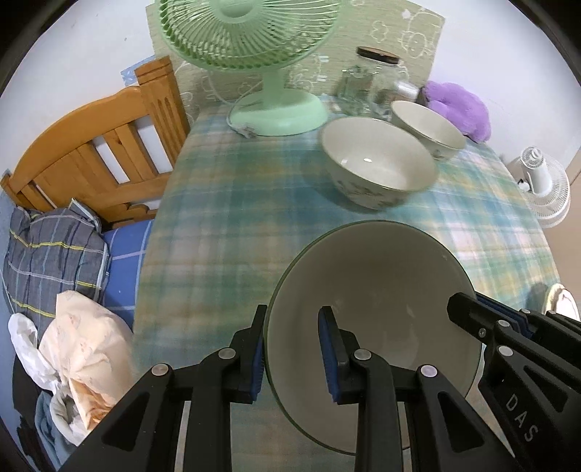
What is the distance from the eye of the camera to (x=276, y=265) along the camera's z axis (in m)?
0.20

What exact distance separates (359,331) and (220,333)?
0.364 ft

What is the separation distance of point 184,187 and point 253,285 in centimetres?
16.0

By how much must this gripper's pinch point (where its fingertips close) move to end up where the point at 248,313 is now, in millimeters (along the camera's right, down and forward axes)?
(-37, 15, 50)

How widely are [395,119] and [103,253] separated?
2.528ft

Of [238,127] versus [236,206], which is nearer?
[236,206]

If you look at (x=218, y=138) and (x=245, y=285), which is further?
(x=218, y=138)

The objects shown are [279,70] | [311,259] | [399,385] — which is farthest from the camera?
[279,70]

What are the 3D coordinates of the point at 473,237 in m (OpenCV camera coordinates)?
(0.237, -0.020, 0.223)

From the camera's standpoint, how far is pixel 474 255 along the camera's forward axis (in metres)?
0.21

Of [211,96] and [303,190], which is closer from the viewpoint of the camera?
[303,190]

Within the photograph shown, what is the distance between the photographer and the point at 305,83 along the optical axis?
364mm

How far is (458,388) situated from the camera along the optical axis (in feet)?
0.27

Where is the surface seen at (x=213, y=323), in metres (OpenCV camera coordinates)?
(-0.067, 0.060, 0.175)

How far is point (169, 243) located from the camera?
0.21 meters

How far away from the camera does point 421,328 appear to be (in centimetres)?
12.6

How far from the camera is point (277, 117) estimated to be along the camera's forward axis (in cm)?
29.5

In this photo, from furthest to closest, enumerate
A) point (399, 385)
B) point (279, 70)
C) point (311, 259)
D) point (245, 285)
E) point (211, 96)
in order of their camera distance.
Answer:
point (211, 96) > point (279, 70) > point (245, 285) > point (311, 259) > point (399, 385)

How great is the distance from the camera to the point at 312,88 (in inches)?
14.79

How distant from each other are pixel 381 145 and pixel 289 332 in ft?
0.75

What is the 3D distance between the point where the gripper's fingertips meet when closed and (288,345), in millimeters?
30

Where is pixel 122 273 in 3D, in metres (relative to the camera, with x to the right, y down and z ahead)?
(-0.482, 0.056, 0.494)

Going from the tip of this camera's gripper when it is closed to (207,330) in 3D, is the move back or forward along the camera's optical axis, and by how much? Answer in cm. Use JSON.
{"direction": "forward", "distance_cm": 4.1}

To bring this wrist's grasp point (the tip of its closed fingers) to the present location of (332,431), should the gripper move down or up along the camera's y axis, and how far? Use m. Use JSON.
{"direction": "down", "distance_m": 0.052}

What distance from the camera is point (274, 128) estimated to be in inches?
11.61

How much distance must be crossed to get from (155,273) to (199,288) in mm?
55
